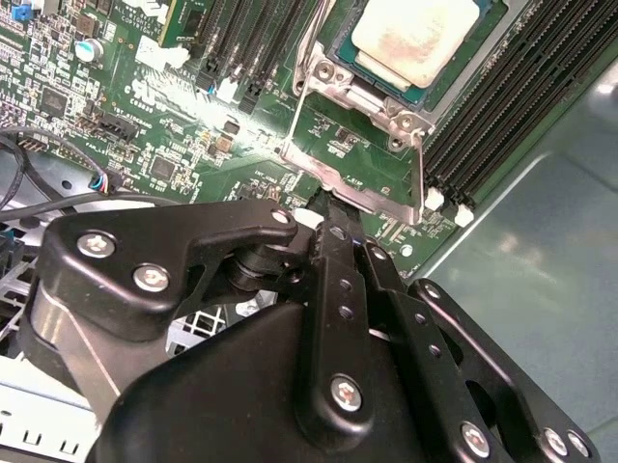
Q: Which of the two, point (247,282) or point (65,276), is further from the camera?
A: That's point (247,282).
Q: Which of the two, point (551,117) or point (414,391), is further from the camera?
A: That's point (551,117).
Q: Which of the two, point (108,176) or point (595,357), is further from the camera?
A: That's point (108,176).
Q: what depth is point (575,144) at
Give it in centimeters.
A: I'd say 17.7cm.
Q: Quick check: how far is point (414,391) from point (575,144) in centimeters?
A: Looks like 16.1cm.
